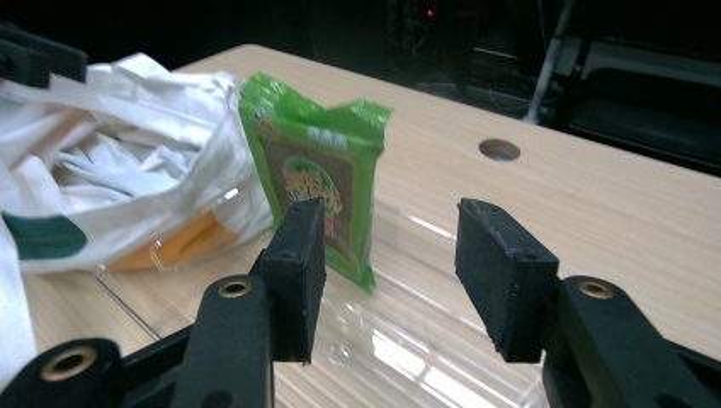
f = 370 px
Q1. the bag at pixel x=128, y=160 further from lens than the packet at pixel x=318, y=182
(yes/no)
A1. Yes

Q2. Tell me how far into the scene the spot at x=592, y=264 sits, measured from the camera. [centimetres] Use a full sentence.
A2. The camera is separated from the spot at x=592, y=264 by 31.7 cm.

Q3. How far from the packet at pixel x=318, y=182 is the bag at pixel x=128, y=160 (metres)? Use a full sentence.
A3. The direct distance between the bag at pixel x=128, y=160 and the packet at pixel x=318, y=182 works out to 0.274 m.

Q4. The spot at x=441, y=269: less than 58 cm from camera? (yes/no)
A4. Yes

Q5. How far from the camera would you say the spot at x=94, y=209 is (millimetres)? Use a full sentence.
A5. The spot at x=94, y=209 sits 238 mm from the camera.

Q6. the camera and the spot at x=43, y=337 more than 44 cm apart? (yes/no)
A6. No

